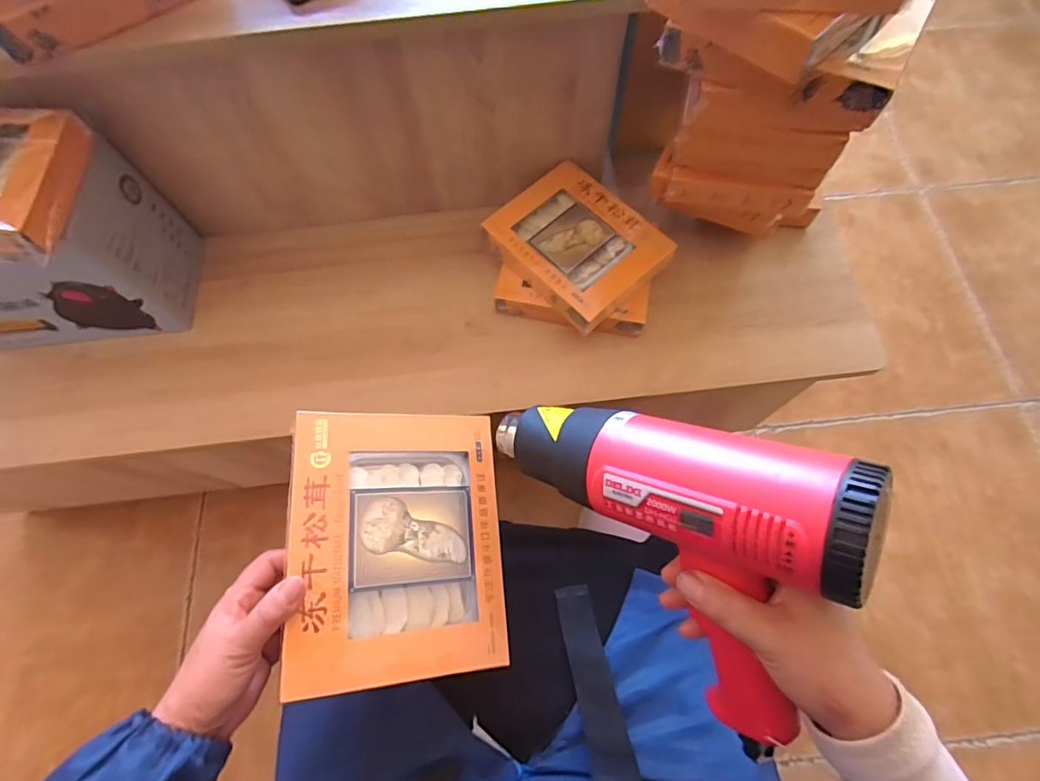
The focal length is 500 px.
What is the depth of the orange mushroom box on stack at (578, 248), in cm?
65.8
